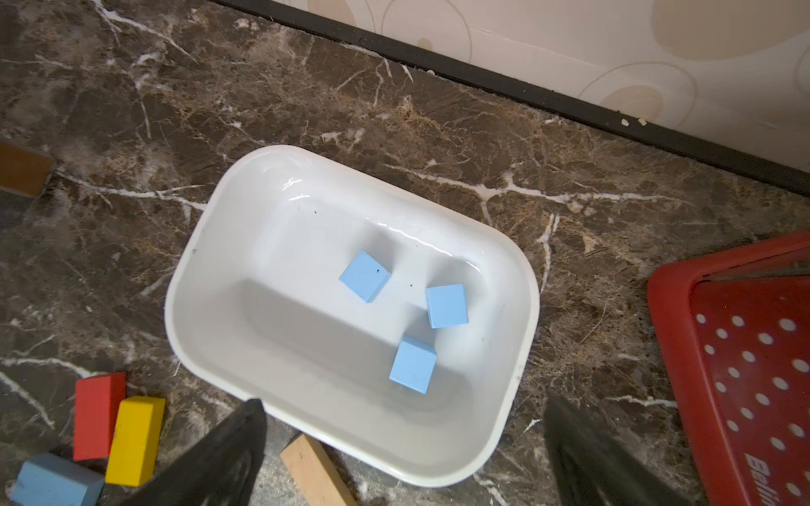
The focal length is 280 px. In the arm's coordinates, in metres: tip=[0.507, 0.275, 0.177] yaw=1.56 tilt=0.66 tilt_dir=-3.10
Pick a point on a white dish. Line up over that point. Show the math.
White dish: pixel (219, 271)
Where the gripper would land: (410, 355)
Gap right in the picture ≈ -0.157 m
Gap up in the picture ≈ 0.058 m
Picture right, in the arm's axes = (cos(yaw), sin(yaw)) = (cos(1.56), sin(1.56)) = (0.011, 1.000)
Picture up, in the arm's axes = (-sin(yaw), cos(yaw)) = (-1.000, 0.011)
Move = gap right × picture right + gap up × picture up = -0.157 × (0.011, 1.000) + 0.058 × (-1.000, 0.011) = (-0.060, -0.156) m
Goal = tip + move = (0.507, 0.275) + (-0.060, -0.156) = (0.447, 0.119) m
Length of the move = √((-0.060)² + (-0.156)²) = 0.167 m
Lined up to begin with (within 0.02 m)? 0.167 ≥ 0.02, so no
